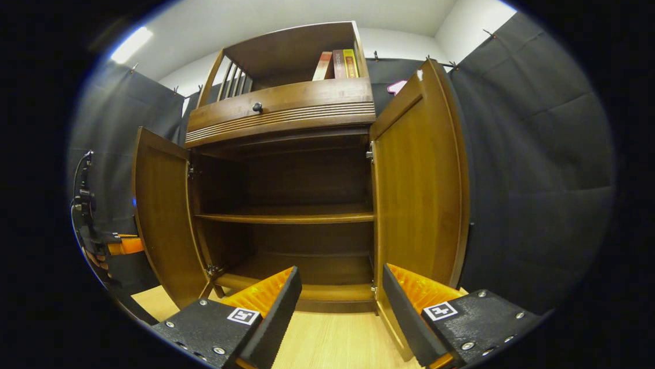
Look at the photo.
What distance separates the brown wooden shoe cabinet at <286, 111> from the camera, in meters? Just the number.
0.432
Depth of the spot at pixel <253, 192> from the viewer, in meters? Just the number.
0.880
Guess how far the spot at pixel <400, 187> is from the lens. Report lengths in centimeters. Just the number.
27.7
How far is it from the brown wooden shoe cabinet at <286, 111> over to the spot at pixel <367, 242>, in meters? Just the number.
0.722
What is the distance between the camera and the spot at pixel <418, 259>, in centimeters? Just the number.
20.6
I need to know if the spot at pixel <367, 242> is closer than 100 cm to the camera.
yep
